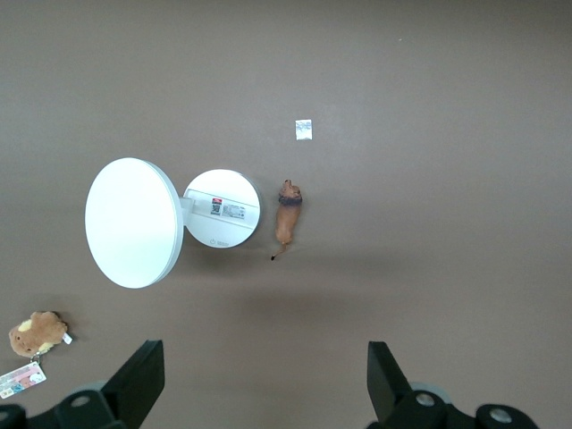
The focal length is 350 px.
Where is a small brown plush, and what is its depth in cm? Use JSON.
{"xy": [40, 332], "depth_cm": 54.3}
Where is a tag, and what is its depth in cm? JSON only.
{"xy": [24, 377], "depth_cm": 58.1}
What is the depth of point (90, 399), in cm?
10.4
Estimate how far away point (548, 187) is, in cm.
52.4
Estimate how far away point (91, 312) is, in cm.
56.9
